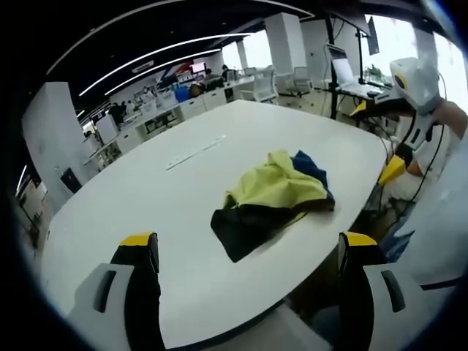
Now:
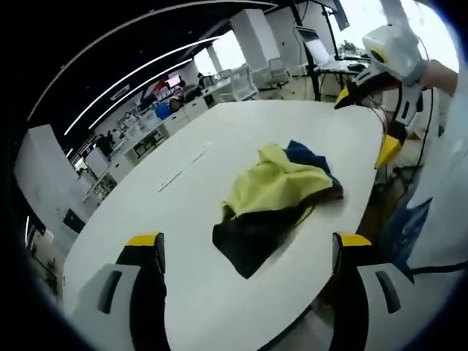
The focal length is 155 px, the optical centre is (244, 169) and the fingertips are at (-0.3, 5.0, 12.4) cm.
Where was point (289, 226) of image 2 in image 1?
[281, 224]
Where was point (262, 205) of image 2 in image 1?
[262, 200]
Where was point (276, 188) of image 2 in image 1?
[277, 189]
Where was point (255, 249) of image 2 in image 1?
[249, 238]
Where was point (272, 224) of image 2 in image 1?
[268, 219]
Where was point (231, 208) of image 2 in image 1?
[233, 198]
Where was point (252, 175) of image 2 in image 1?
[259, 174]
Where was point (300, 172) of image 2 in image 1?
[300, 179]
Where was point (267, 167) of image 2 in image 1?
[273, 170]
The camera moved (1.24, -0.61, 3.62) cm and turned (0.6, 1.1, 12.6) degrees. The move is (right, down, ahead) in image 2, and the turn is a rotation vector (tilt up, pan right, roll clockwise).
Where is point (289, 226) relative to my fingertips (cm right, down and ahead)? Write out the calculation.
In image 1: (281, 224)
Lens distortion: small
With the camera's turn undone = (281, 224) rotated by (-0.6, -1.1, -12.6) degrees = (289, 216)
Disparity in y = 216 - 226 = -10 px
Pixels from centre = 216 - 169 = 47 px
Depth = (focal length * move down - pixels from centre * move ahead) / disparity = (155 * (-0.61) - 47 * 3.62) / (-10) = (-94.55 - 170.14) / (-10) = -264.69 / (-10) = 26.5 cm
Right of the camera ≈ 8.2 cm
Down from the camera ≈ 10.4 cm
Offset = (right, down, depth) - fingertips = (8.2, 10.4, 26.5) - (-0.3, 5.0, 12.4) = (8.5, 5.4, 14.1) cm
Would closing now pinch that exact spot? no
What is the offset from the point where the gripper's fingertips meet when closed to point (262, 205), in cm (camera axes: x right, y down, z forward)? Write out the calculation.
In image 1: (262, 200)
Lens distortion: small
With the camera's turn undone = (262, 200) rotated by (-0.6, -1.1, -12.6) degrees = (266, 197)
Disparity in y = 197 - 205 = -8 px, too small to triangulate
Depth by eye ≈ 24.3 cm
Right of the camera = (x - centre x) * depth / focal length = (262 - 244) * 24.3 / 155 = 2.8 cm
Down from the camera = (y - centre y) * depth / focal length = (205 - 169) * 24.3 / 155 = 5.6 cm
Offset = (right, down, depth) - fingertips = (2.8, 5.6, 24.3) - (-0.3, 5.0, 12.4) = (3.1, 0.6, 11.9) cm
Would closing now pinch that exact spot? no
